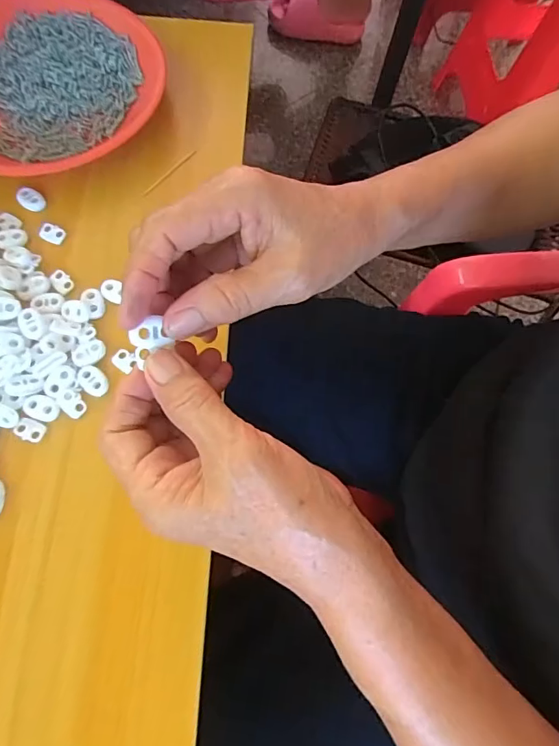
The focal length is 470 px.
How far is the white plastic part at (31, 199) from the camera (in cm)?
35.5
